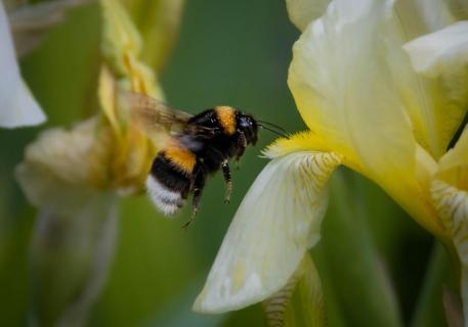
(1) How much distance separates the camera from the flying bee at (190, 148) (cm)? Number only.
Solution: 24.6
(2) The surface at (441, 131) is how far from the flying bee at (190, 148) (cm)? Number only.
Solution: 4.4
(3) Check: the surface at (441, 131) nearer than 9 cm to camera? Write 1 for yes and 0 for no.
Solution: 0
